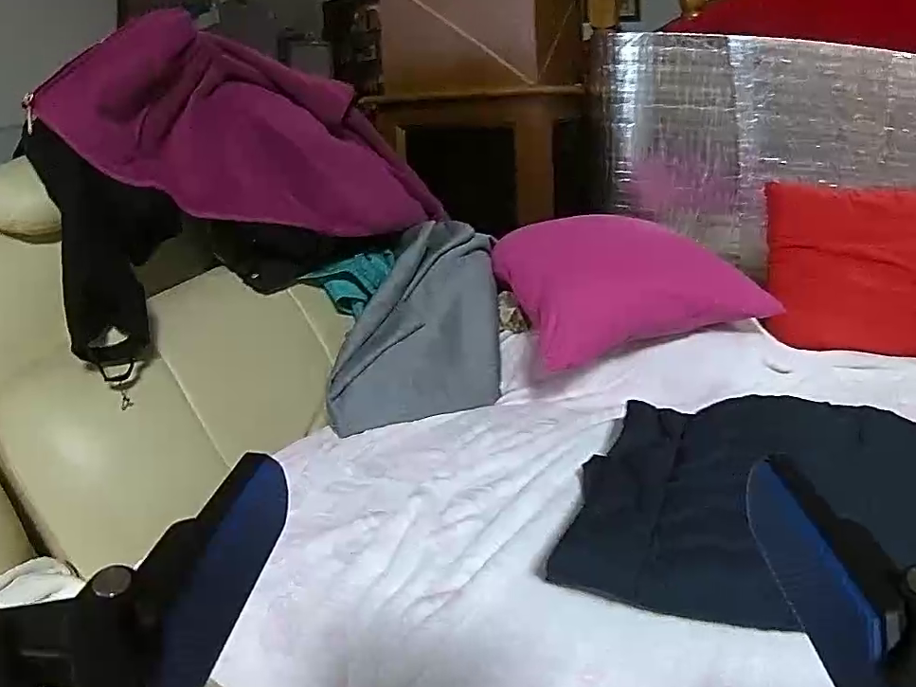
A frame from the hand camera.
Quick one: is the grey garment seen at (421, 349) under 20 inches wide? Answer yes or no.
Yes
I want to know how far the grey garment seen at (421, 349) is from the camera. I need it in inches.
35 inches
Of the red cushion seen at (853, 259) and the magenta pillow, which one is farther from the camera?
The red cushion
